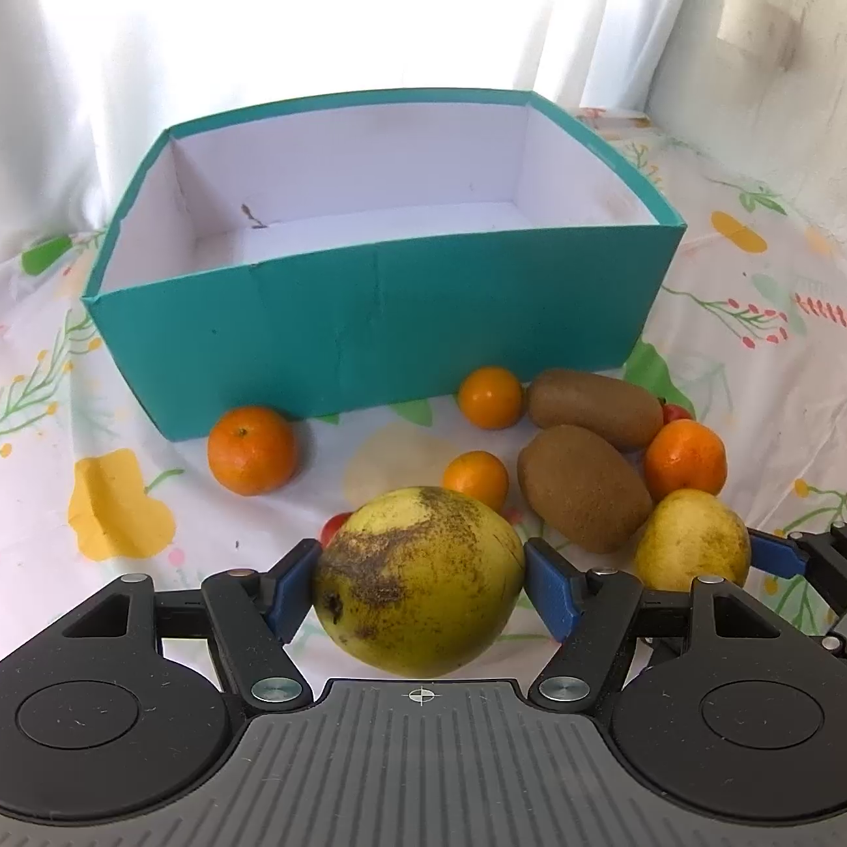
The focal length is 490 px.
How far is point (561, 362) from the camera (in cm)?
26.8
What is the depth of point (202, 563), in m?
0.215
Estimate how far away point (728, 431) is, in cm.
26.8
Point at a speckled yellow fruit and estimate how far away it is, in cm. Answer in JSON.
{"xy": [691, 536], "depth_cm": 17.1}
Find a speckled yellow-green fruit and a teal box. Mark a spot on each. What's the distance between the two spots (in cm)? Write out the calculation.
Speckled yellow-green fruit: at (419, 580), depth ≈ 11.2 cm
Teal box: at (329, 254), depth ≈ 17.5 cm
Gap in the image plane ≈ 10.8 cm
Depth gap = 17.5 - 11.2 = 6.3 cm
Distance = sqrt(gap in the image plane^2 + depth gap^2) = sqrt(10.8^2 + 6.3^2) = 12.5 cm
